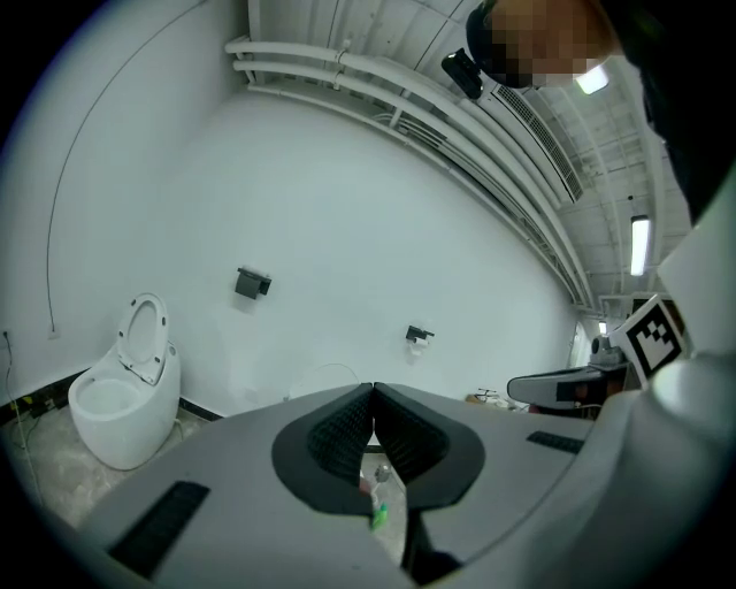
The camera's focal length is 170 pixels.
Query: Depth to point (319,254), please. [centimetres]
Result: 102.2 centimetres
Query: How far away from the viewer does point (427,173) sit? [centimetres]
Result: 123.9 centimetres
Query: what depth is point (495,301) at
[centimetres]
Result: 146.2 centimetres
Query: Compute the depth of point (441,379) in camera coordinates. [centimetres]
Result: 129.5 centimetres
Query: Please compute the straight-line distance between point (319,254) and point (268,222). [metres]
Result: 0.379 metres
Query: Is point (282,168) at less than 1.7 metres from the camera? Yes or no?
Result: Yes
